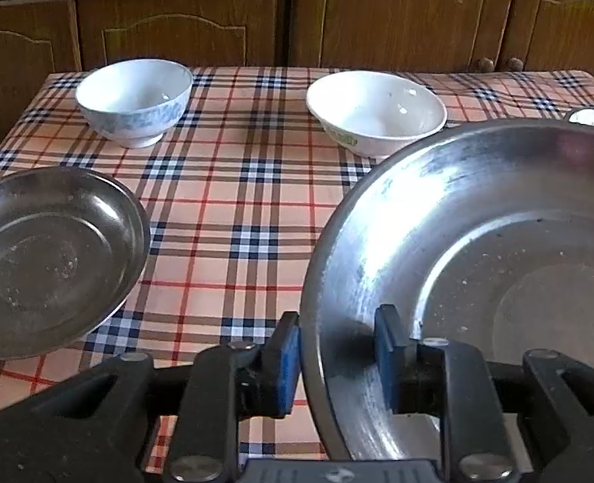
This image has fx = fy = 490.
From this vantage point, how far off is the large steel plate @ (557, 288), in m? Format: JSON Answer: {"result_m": 0.178}
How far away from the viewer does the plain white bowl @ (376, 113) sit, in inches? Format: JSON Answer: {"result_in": 22.1}
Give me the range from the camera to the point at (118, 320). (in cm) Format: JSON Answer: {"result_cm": 35.8}
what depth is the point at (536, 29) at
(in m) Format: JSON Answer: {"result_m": 0.749}
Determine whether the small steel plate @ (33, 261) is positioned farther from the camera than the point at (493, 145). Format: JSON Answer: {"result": true}
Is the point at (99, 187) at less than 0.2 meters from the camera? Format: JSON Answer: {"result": false}
